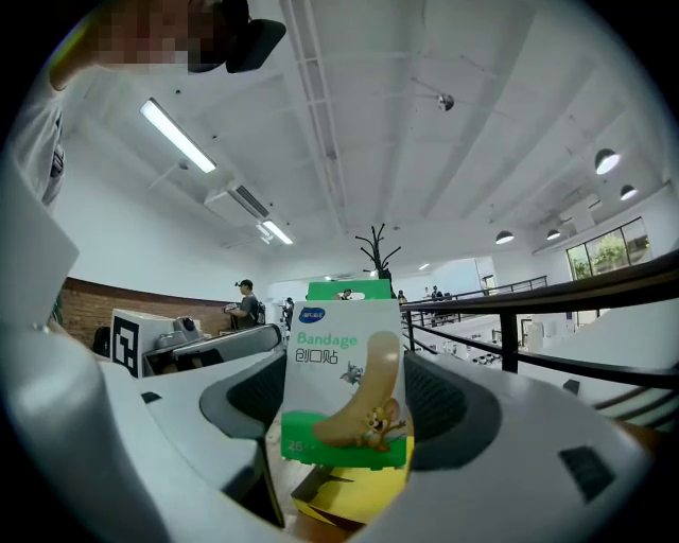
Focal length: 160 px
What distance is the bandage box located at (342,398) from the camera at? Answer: The depth is 7.5 cm.
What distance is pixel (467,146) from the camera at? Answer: The depth is 236.6 cm.
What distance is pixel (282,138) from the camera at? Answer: The depth is 214.5 cm.
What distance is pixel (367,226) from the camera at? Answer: The depth is 549.2 cm.
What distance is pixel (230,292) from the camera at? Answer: The depth is 409.3 cm.
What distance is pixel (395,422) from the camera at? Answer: The depth is 6.7 cm.
